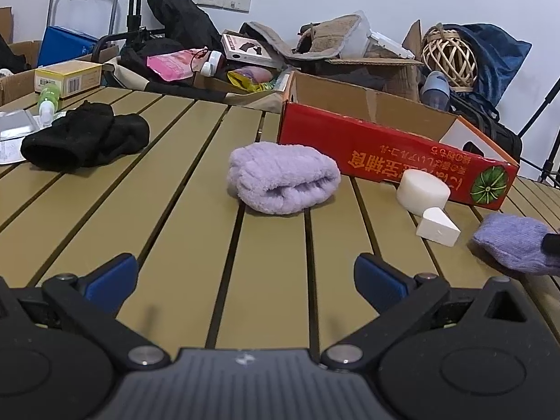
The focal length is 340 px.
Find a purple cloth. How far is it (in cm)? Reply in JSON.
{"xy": [275, 178], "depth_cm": 28.0}
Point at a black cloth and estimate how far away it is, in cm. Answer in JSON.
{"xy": [89, 137], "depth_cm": 30.3}
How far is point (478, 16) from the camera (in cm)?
91.7
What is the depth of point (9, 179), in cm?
27.1
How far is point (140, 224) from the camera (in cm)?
25.5
